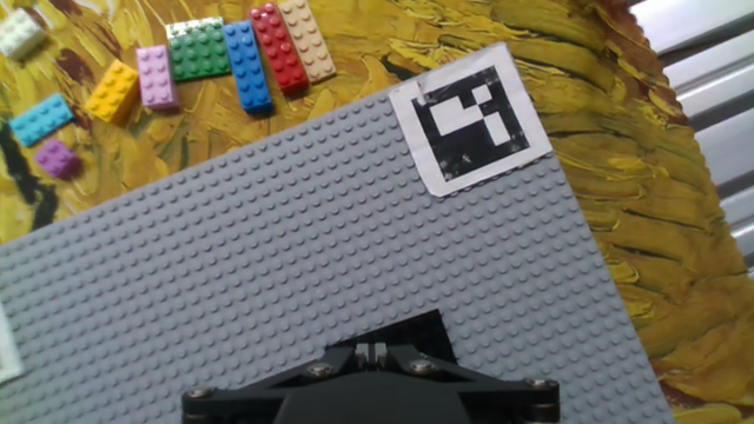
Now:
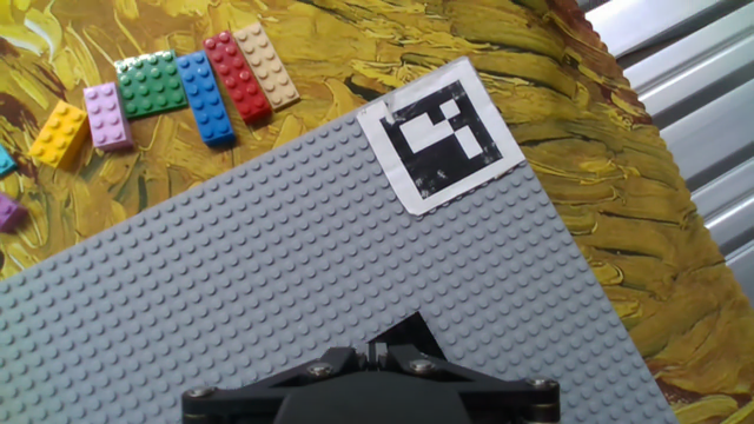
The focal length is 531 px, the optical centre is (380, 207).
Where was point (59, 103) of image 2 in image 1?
[115, 61]
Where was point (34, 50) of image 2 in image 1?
[96, 9]
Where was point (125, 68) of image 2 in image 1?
[176, 33]
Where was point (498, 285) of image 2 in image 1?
[511, 272]
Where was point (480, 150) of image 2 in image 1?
[507, 137]
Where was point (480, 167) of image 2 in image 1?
[505, 155]
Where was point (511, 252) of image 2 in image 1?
[528, 242]
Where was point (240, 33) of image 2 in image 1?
[285, 5]
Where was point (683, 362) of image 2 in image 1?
[690, 367]
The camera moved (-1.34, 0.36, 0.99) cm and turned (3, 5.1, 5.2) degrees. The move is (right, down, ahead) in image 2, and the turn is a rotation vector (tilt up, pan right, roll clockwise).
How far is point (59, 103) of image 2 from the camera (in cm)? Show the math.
Match in image 1: (115, 61)
Lens distortion: small
With the camera's turn undone = (115, 61) rotated by (-3, -5.1, -5.2) degrees = (45, 111)
Parallax in x = 45 − 59 = -14 px
Pixels from centre = 45 − 380 = -335 px
Depth = (focal length × move right − pixels from centre × move ahead) ÷ parallax = (531 × (-1.34) − (-335) × 0.99) ÷ (-14) = (-711.54 − (-331.65)) ÷ (-14) = -379.89 ÷ (-14) = 27.1 cm
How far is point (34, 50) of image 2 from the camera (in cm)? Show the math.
Match in image 1: (96, 9)
Lens distortion: small
With the camera's turn undone = (96, 9) rotated by (-3, -5.1, -5.2) degrees = (21, 60)
Parallax in x = 21 − 34 = -13 px
Pixels from centre = 21 − 380 = -359 px
Depth = (focal length × move right − pixels from centre × move ahead) ÷ parallax = (531 × (-1.34) − (-359) × 0.99) ÷ (-13) = (-711.54 − (-355.41)) ÷ (-13) = -356.13 ÷ (-13) = 27.4 cm
